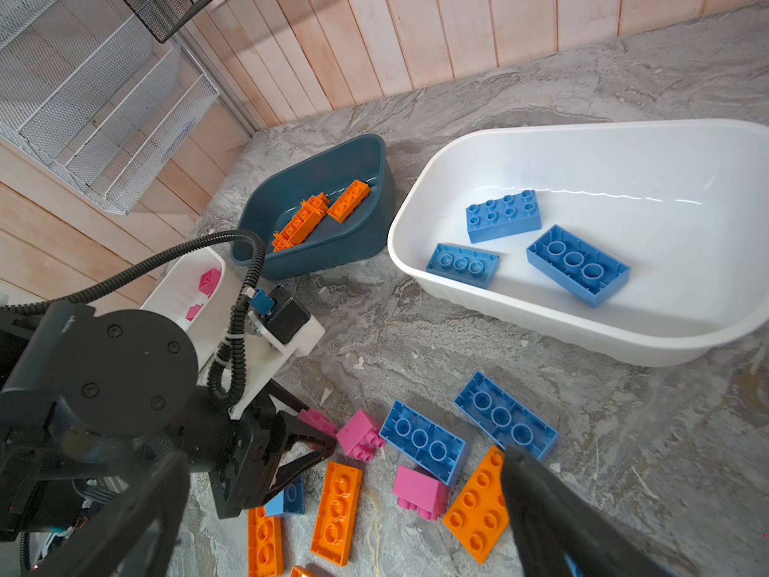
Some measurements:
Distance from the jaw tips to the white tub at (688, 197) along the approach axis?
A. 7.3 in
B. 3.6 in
A

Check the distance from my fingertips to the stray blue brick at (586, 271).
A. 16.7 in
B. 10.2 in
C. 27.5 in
B

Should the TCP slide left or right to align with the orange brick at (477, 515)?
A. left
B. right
B

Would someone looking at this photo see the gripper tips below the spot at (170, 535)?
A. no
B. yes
A

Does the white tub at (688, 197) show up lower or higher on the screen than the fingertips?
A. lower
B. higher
B

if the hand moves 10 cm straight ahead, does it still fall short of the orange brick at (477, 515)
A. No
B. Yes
A

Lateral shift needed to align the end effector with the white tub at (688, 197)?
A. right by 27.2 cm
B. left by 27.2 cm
A

